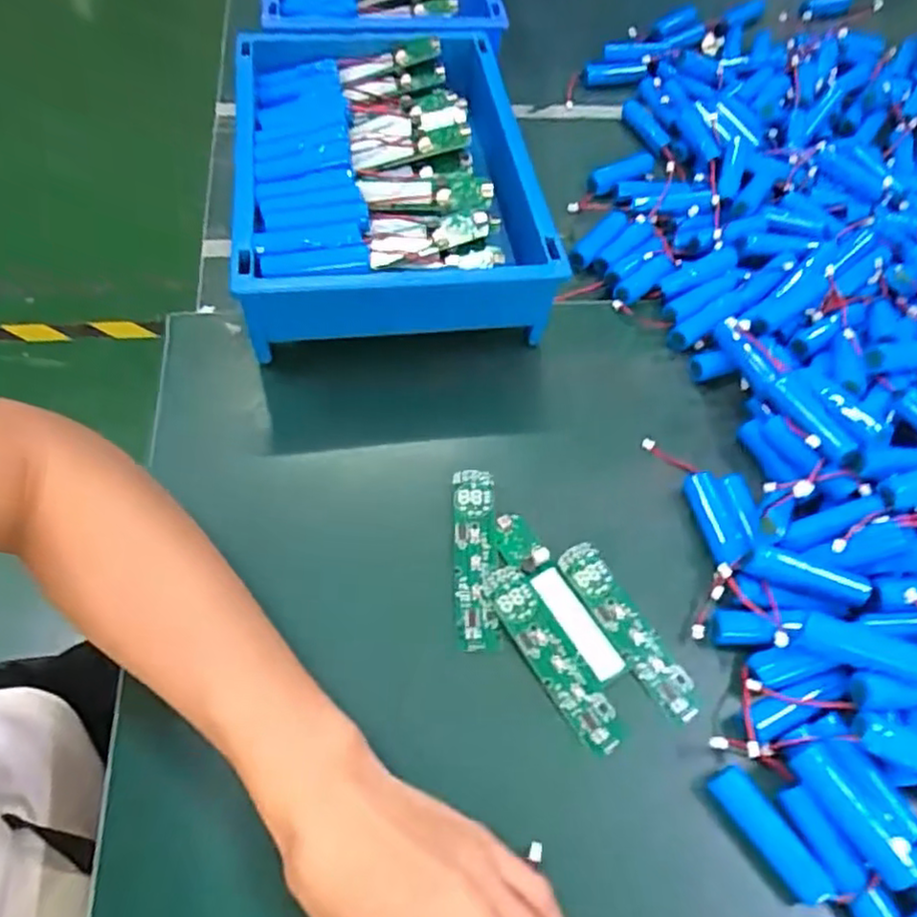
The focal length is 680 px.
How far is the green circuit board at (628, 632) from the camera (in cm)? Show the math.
Opposite edges: (567, 549), (692, 719)
Physical size ≈ 12.5 cm
Size in pixels = √((692 - 567)² + (719 - 549)²) = 211 px
Distance = focal length · physical size / size in pixels = 680 · 12.5 / 211 = 40.3 cm
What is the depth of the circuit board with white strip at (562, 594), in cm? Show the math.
Opposite edges: (496, 518), (620, 675)
Physical size ≈ 12.1 cm
Size in pixels = √((620 - 496)² + (675 - 518)²) = 200 px
Distance = focal length · physical size / size in pixels = 680 · 12.1 / 200 = 41.1 cm
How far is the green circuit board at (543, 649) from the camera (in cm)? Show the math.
Opposite edges: (493, 572), (615, 749)
Physical size ≈ 12.4 cm
Size in pixels = √((615 - 493)² + (749 - 572)²) = 215 px
Distance = focal length · physical size / size in pixels = 680 · 12.4 / 215 = 39.2 cm
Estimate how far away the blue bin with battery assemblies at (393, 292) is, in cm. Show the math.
Opposite edges: (228, 273), (570, 273)
Physical size ≈ 26.8 cm
Size in pixels = 570 - 228 = 342 px
Distance = focal length · physical size / size in pixels = 680 · 26.8 / 342 = 53.3 cm
